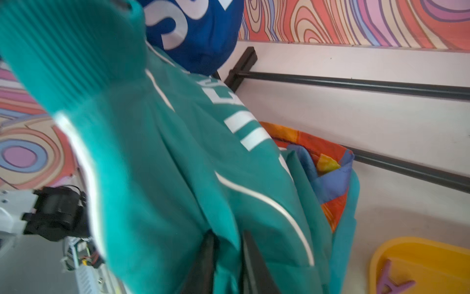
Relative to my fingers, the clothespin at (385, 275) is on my right.
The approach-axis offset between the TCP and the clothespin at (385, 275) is 0.061 metres.
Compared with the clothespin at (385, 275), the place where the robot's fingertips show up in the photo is higher.
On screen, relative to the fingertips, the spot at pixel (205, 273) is lower.
